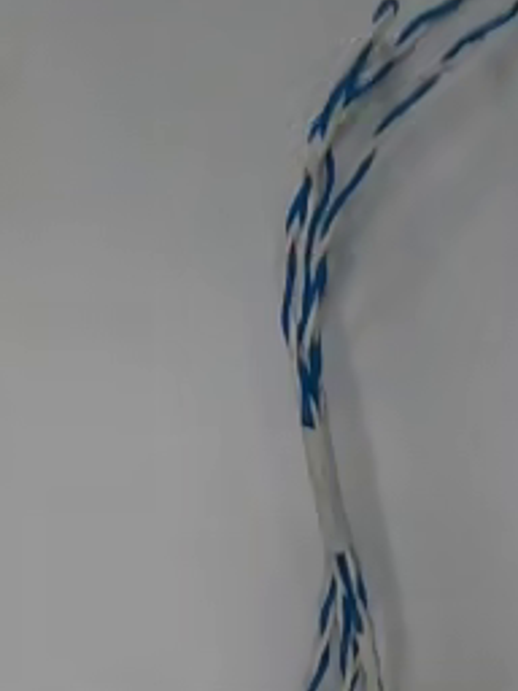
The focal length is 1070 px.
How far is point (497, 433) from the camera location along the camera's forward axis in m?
0.155

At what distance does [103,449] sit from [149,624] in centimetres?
3.1

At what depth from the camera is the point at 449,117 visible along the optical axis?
147 millimetres

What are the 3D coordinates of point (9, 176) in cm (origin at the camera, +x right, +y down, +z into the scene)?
(-3.9, -2.6, 16.6)

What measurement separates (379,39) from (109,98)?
0.041 meters

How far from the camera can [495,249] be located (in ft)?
0.491

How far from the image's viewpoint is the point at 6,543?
181 mm

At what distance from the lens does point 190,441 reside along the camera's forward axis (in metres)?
0.168

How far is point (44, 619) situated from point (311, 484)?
5.5 cm

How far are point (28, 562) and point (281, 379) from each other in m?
0.056

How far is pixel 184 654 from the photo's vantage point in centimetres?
17.7

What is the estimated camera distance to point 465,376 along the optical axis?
0.155 meters

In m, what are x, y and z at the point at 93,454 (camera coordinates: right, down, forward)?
(-0.027, 0.018, 0.173)

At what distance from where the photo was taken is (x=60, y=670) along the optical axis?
18.4 cm

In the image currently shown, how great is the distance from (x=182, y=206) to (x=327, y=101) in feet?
0.088

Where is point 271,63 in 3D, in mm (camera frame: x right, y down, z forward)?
(2, -40, 152)

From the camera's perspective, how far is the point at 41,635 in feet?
0.602

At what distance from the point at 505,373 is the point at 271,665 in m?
0.062
